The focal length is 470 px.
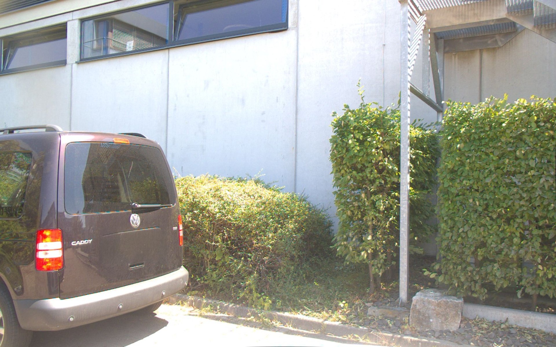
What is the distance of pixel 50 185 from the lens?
11.7 feet

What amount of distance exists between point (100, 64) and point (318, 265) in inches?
270

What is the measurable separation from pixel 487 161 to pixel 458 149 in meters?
0.29

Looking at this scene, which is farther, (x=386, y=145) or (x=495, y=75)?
(x=495, y=75)

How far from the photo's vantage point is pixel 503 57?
21.0 ft

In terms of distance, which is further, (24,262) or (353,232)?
(353,232)

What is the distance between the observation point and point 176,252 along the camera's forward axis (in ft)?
15.9

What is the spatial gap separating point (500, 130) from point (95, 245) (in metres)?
3.65

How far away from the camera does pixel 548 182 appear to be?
13.2 ft

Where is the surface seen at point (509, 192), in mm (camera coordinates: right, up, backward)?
(2025, -183, -4175)

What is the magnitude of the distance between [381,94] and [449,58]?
1.07 m

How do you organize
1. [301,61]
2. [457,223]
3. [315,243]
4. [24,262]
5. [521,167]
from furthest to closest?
[301,61] → [315,243] → [457,223] → [521,167] → [24,262]

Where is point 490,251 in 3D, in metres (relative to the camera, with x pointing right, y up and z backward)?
(1.91, -0.71, -4.29)

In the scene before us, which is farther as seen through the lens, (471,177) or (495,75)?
(495,75)

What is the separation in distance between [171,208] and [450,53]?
178 inches

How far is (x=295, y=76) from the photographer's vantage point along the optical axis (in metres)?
7.87

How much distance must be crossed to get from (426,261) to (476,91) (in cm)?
239

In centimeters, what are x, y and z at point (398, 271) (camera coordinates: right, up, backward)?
(152, -125, -610)

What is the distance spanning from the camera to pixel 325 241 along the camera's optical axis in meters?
6.73

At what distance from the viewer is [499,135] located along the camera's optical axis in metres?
4.23

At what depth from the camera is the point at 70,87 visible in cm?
1061

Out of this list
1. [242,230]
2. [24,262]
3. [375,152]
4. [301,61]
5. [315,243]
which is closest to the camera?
[24,262]

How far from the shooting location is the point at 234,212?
5431mm
